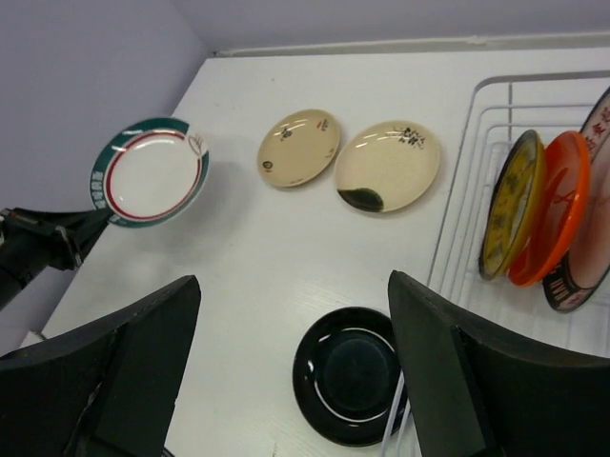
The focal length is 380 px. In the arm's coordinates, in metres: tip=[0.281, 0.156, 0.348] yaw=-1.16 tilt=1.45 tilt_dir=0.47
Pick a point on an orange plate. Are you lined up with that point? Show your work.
Orange plate: at (568, 168)
Spot straight below the gripper: (429, 395)
Gap right in the picture ~ 0.161 m
Gap up in the picture ~ 0.142 m
Picture right, in the arm's axes = (cos(yaw), sin(yaw)) = (cos(-1.16), sin(-1.16)) = (0.399, -0.917)
Picture up, in the arm's axes = (-sin(yaw), cos(yaw)) = (0.917, 0.399)
Move = gap right * picture right + gap up * picture up = 0.161 * (0.399, -0.917) + 0.142 * (0.917, 0.399) = (0.194, -0.091) m
Target = tip + move = (0.281, 0.156) + (0.194, -0.091) = (0.475, 0.065) m
Distance to move = sqrt(0.194**2 + (-0.091)**2) = 0.214 m
Lined up (within 0.02 m)? 0.214 >= 0.02, so no
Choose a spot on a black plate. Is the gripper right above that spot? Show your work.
Black plate: at (346, 370)
Spot straight below the gripper: (429, 395)
Gap right in the picture ~ -0.088 m
Gap up in the picture ~ 0.032 m
Picture right, in the arm's axes = (cos(yaw), sin(yaw)) = (cos(-1.16), sin(-1.16)) = (0.399, -0.917)
Picture up, in the arm's axes = (-sin(yaw), cos(yaw)) = (0.917, 0.399)
Move = gap right * picture right + gap up * picture up = -0.088 * (0.399, -0.917) + 0.032 * (0.917, 0.399) = (-0.006, 0.093) m
Target = tip + move = (0.281, 0.156) + (-0.006, 0.093) = (0.275, 0.249) m
Distance to move = sqrt((-0.006)**2 + 0.093**2) = 0.093 m
Lined up (within 0.02 m)? 0.093 >= 0.02, so no
